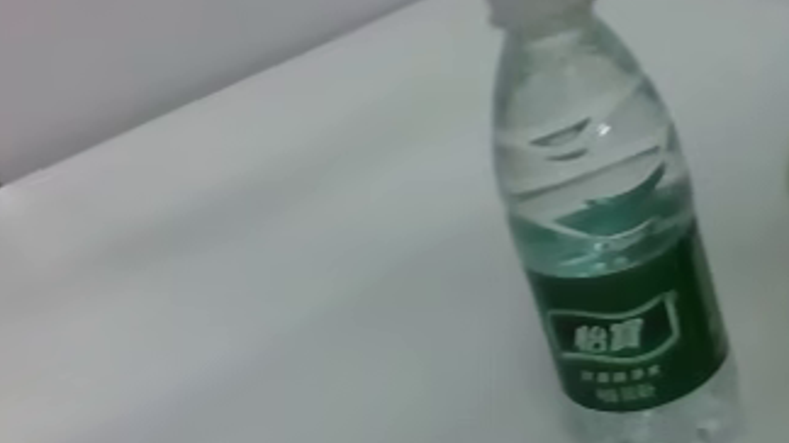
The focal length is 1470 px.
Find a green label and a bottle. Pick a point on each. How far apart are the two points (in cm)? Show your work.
Green label: at (639, 337), depth ≈ 46.6 cm
Bottle: at (590, 164), depth ≈ 44.2 cm
Offset across the image ≈ 5.5 cm
Depth offset = 46.6 - 44.2 = 2.4 cm
Distance = √(offset across the image² + depth offset²) = √(5.5² + 2.4²) = 6.0 cm
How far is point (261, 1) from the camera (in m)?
0.935
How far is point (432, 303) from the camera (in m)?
0.637
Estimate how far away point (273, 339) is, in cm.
64.4
